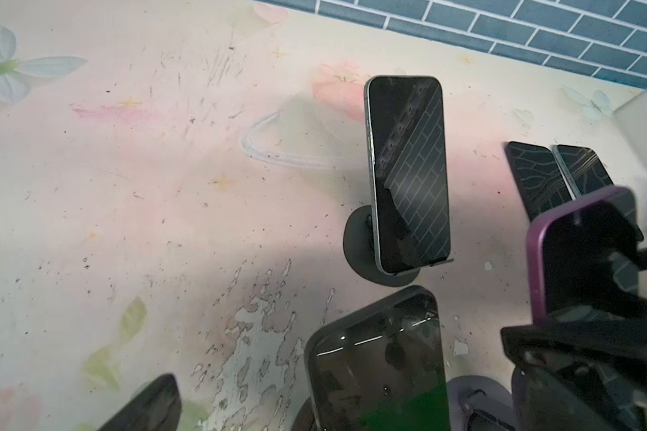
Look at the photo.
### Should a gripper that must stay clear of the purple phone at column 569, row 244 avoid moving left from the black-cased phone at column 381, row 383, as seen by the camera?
no

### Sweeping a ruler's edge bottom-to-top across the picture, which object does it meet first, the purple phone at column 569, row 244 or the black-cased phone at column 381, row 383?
the black-cased phone

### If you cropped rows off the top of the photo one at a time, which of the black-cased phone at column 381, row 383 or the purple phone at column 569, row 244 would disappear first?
the purple phone

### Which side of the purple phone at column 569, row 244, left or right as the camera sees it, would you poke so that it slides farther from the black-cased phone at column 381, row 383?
left

